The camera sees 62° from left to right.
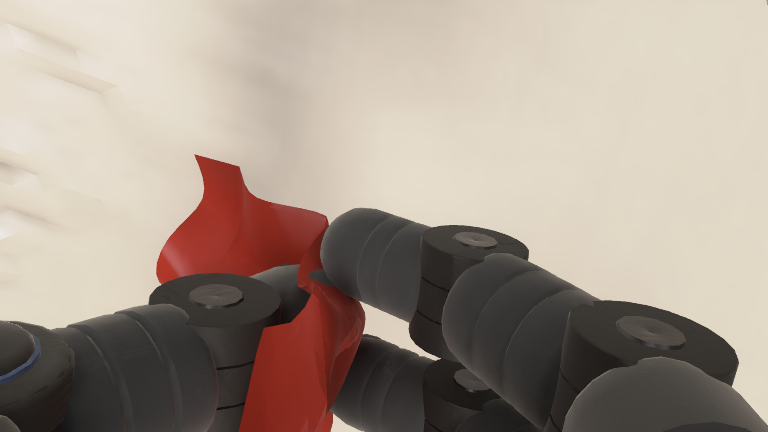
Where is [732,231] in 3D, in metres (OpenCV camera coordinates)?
(0.167, 0.007, 0.309)

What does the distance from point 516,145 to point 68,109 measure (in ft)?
0.659

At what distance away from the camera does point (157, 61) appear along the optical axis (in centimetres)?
28.0

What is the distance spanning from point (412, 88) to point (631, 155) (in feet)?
0.349

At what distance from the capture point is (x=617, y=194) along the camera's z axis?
302mm

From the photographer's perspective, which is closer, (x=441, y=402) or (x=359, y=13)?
(x=441, y=402)

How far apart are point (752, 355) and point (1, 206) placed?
0.374 m

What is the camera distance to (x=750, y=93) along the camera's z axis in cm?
29.0

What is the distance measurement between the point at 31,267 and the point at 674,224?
1.009ft

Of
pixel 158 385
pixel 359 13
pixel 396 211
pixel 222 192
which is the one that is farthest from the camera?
pixel 396 211

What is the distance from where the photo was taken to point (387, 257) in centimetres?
12.9

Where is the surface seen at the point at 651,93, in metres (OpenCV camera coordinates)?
(0.120, -0.055, 0.289)

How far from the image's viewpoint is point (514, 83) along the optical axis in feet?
0.939

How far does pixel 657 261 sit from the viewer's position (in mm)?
313

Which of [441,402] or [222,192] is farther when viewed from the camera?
[222,192]

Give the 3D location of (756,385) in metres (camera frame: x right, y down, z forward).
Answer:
(0.192, 0.087, 0.331)

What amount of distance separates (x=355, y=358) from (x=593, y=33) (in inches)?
7.98

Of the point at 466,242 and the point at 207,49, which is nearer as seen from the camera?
the point at 466,242

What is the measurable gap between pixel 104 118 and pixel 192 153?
4.1 centimetres

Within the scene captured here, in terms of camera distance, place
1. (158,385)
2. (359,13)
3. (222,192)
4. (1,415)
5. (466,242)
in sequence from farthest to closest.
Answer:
(359,13) → (222,192) → (466,242) → (158,385) → (1,415)

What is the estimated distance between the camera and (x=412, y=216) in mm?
303

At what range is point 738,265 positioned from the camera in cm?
31.4

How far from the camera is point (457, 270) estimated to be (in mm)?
118
